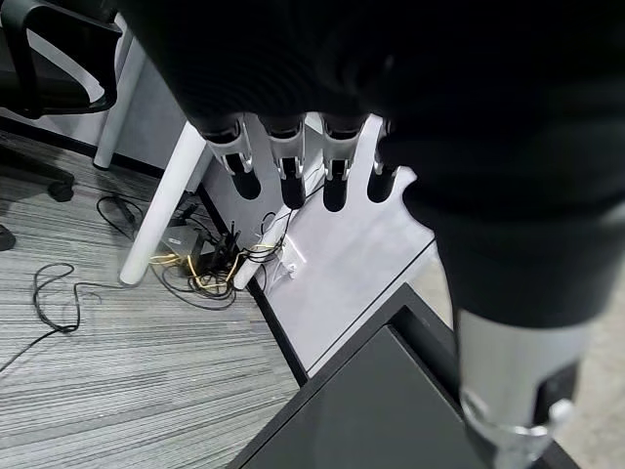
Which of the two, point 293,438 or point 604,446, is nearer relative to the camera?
point 604,446

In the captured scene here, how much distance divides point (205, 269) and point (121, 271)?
0.255m

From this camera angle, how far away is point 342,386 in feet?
1.112

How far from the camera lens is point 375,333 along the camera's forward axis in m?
0.326

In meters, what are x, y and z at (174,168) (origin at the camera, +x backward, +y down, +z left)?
(-0.812, -0.225, 0.381)

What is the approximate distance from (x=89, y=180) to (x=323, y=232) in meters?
0.887

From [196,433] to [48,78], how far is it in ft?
2.826

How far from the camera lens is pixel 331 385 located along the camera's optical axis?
348 millimetres

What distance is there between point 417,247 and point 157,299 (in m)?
0.745

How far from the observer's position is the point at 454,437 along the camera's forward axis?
0.857 ft

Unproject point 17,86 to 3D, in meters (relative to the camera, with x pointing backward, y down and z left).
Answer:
(-0.638, -0.355, 0.637)

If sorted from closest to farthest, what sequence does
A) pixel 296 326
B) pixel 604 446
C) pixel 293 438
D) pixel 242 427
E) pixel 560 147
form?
pixel 560 147 → pixel 604 446 → pixel 293 438 → pixel 242 427 → pixel 296 326

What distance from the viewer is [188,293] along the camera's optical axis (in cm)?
98.0

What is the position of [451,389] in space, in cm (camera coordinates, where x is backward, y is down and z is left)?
(-27.1, 12.0, -11.9)

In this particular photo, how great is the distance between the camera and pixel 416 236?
0.803 meters

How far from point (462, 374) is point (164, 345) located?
84.5 cm

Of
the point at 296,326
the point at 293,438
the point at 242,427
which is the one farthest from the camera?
the point at 296,326

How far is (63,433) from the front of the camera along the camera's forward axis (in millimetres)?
534

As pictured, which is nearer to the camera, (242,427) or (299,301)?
(242,427)

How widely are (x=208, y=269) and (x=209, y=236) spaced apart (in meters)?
0.258

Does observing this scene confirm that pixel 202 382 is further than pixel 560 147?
Yes

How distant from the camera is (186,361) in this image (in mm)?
796

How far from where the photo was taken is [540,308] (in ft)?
0.219
